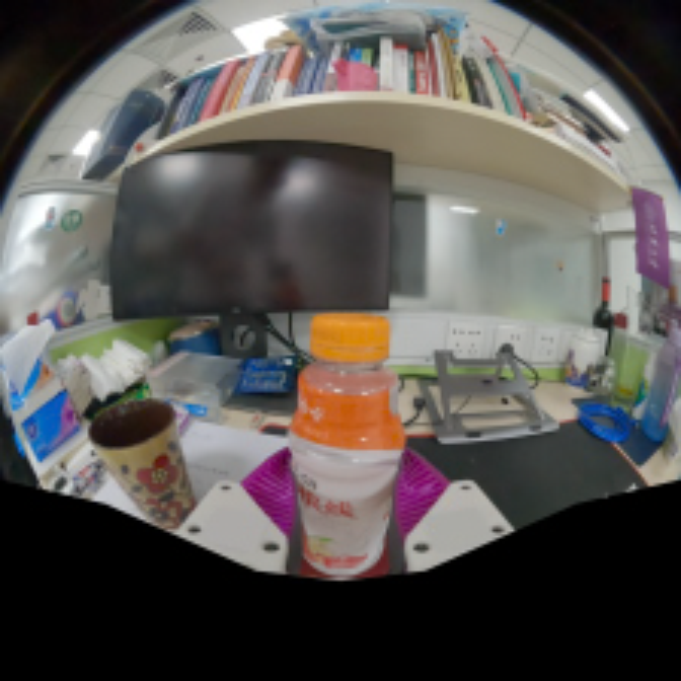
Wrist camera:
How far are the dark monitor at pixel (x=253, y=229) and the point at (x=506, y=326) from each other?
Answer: 0.544 m.
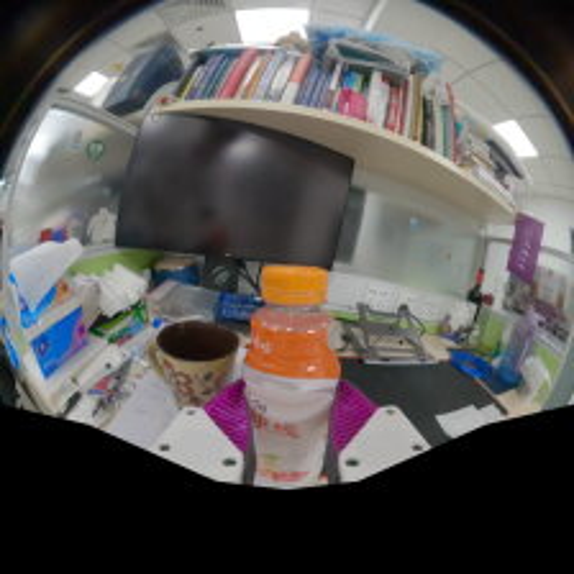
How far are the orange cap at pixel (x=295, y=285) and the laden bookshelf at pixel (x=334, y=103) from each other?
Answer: 0.509 m.
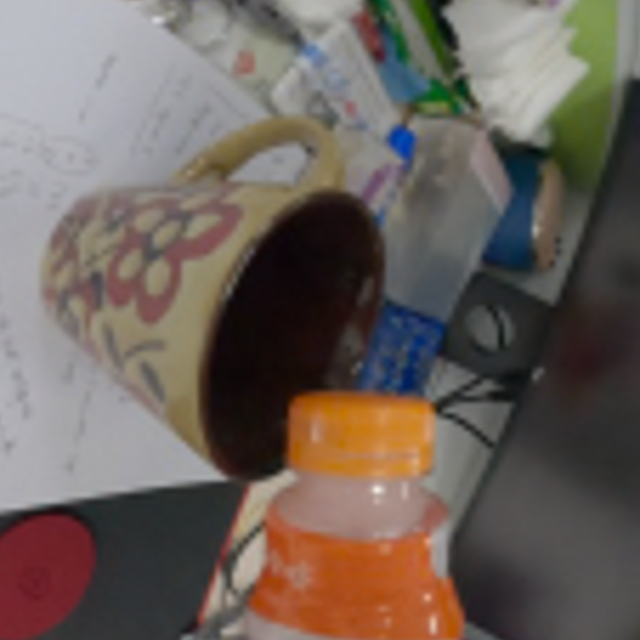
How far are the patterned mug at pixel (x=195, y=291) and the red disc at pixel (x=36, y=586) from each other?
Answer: 0.215 m.
